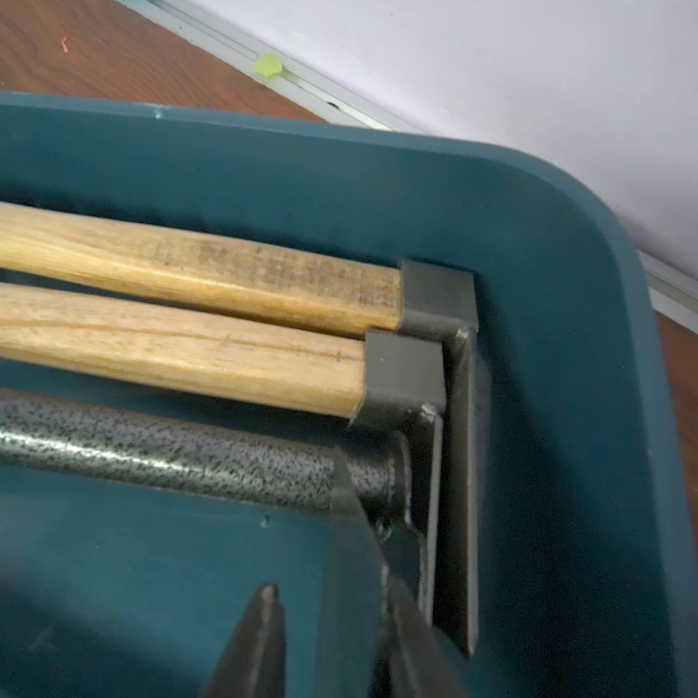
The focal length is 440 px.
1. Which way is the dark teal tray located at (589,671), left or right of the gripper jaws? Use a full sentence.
The side of the gripper that the dark teal tray is on is the right.
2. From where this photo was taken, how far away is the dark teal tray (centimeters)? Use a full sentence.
The estimated depth of the dark teal tray from the camera is 11.7 cm.
